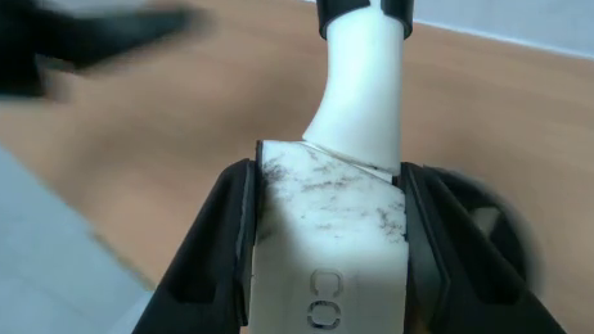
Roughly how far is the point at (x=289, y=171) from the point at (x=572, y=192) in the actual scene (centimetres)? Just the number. 43.8
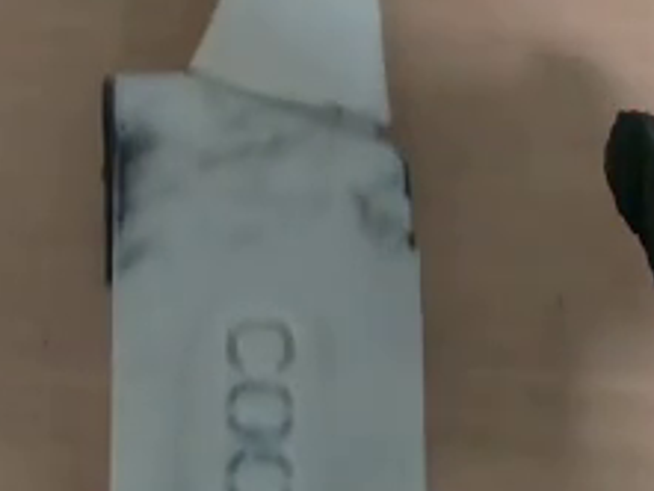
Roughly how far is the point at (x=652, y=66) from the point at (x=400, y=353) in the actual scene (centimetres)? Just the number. 6.2
